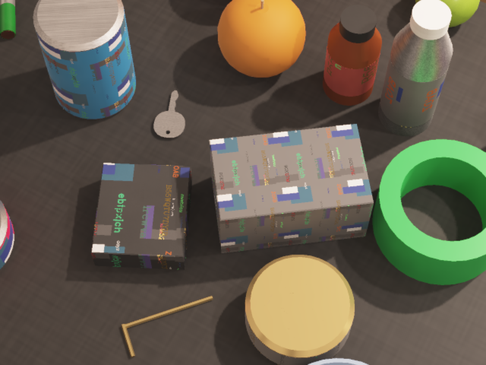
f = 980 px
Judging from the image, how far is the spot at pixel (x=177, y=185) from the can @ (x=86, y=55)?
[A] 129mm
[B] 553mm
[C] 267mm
A
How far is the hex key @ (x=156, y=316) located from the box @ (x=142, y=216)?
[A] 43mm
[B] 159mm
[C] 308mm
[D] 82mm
D
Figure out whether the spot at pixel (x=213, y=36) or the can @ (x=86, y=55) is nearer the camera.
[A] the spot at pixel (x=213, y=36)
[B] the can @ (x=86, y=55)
B
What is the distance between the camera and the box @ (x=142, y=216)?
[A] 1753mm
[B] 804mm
B
